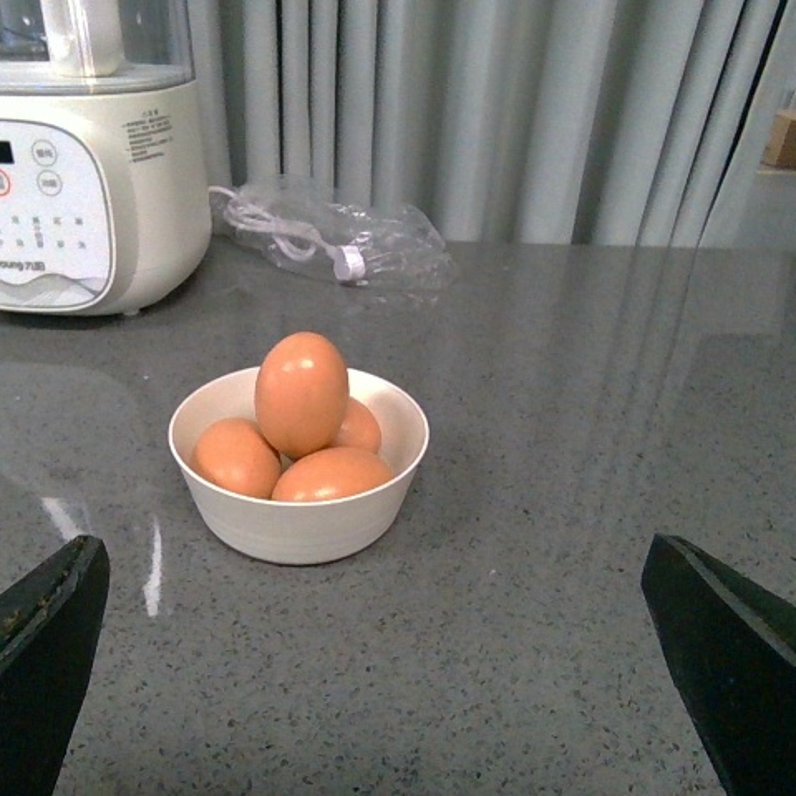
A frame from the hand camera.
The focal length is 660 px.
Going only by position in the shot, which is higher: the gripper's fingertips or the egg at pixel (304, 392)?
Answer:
The egg at pixel (304, 392)
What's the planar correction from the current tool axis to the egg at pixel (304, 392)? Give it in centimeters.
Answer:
1.1cm to the left, then 6.7cm down
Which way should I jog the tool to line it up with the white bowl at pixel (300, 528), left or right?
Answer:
Left
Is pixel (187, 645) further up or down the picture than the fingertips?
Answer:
Down
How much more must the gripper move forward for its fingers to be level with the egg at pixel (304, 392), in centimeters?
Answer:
About 17.3cm
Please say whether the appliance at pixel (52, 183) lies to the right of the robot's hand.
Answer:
No
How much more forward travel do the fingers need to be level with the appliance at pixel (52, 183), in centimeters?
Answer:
About 37.7cm
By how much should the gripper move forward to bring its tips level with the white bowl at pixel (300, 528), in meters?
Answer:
About 0.131m
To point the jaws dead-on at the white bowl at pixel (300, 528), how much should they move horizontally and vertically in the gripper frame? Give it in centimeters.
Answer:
1.2cm to the left, then 10.7cm down
